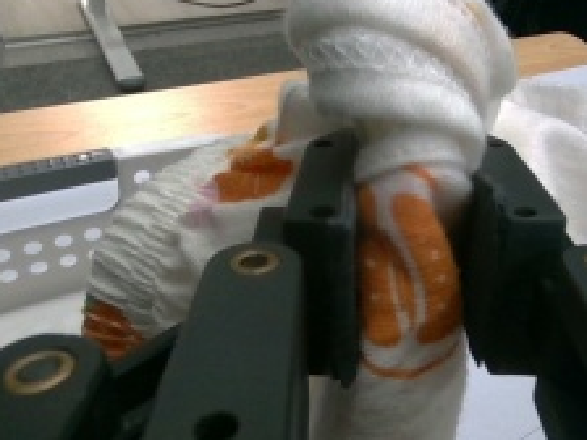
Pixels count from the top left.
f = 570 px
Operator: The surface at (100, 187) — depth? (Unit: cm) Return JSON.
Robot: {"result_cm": 32.3}
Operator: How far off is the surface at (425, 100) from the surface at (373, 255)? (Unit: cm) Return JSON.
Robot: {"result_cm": 2.7}
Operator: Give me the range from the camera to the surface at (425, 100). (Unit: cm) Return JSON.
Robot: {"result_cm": 9.1}
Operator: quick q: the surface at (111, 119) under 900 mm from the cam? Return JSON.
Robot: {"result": true}
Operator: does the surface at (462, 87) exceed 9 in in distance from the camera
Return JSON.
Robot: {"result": false}
